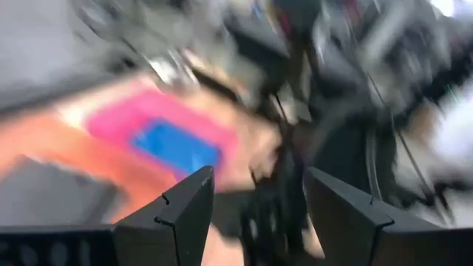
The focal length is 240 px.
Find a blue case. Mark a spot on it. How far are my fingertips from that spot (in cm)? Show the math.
Where the fingertips would meet: pixel (260, 177), depth: about 11.0 cm
Blue case: pixel (165, 140), depth: about 54.1 cm
Ahead = object depth - fingertip depth = 54.1 - 11.0 = 43.1 cm
Right of the fingertips: about -17.6 cm
Down from the fingertips: about -0.7 cm
Total distance = sqrt(ahead^2 + right^2 + down^2) = sqrt(43.1^2 + (-17.6)^2 + (-0.7)^2) = 46.6 cm
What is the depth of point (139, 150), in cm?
48.9
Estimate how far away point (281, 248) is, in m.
0.222
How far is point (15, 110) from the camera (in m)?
0.440
